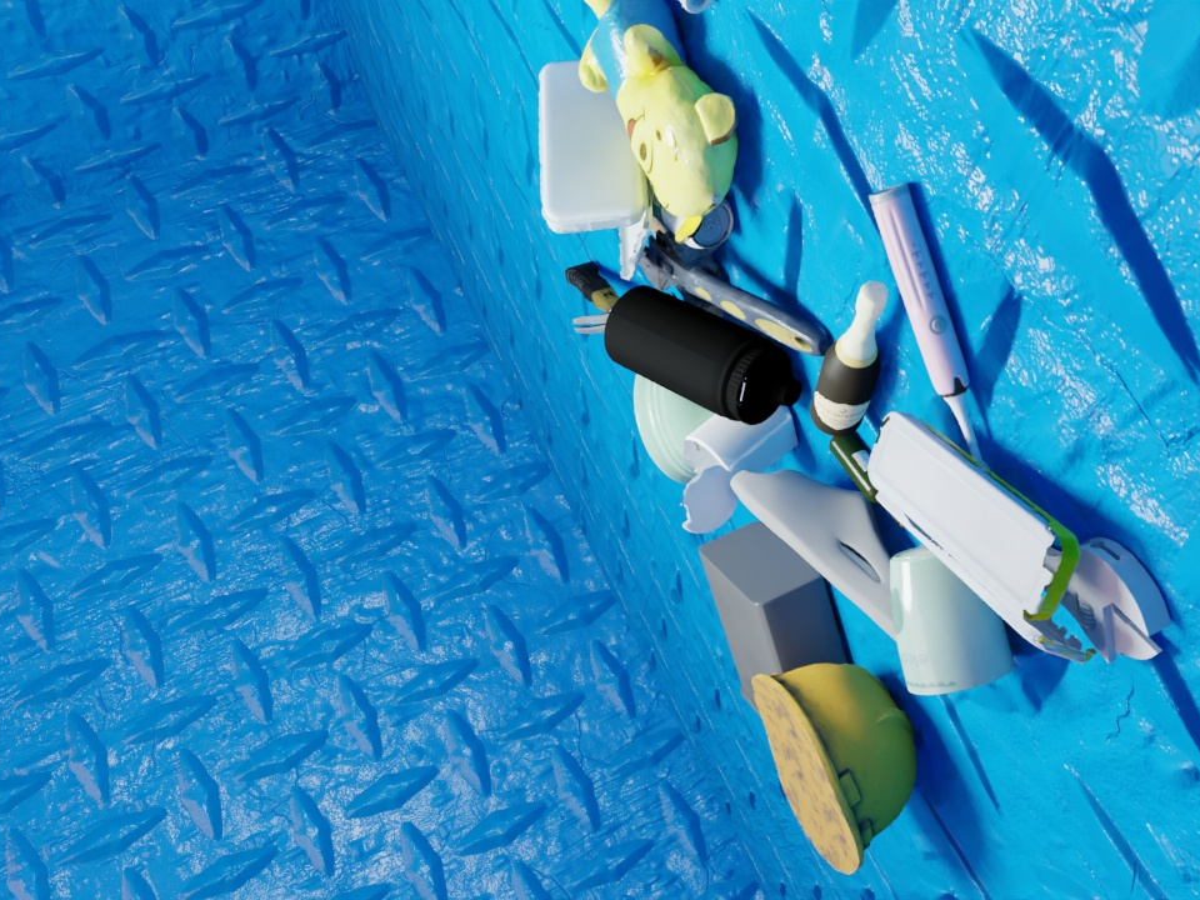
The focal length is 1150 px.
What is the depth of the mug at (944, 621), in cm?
89.7
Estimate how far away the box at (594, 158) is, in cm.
110.4
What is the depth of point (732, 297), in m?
1.04
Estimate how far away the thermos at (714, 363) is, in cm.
110.7
